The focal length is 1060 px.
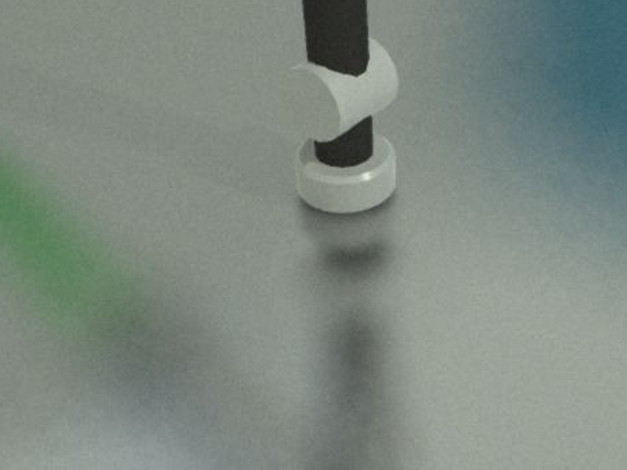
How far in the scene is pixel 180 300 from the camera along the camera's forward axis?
76.2cm

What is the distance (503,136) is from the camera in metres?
0.905

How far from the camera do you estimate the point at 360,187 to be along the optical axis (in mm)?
813

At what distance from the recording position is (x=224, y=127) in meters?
0.947

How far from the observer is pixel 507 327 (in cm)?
71.5

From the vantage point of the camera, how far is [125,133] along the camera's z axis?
37.46 inches

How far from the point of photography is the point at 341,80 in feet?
2.519

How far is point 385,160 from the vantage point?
0.824 m
